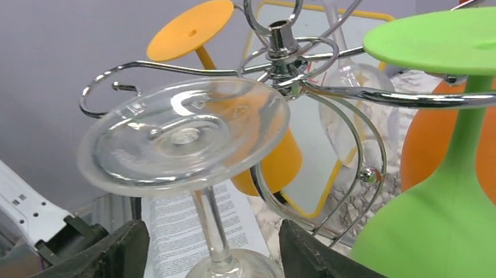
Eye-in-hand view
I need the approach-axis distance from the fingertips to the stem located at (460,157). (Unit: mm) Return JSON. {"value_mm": 9}
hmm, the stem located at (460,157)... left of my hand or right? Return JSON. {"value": "right"}
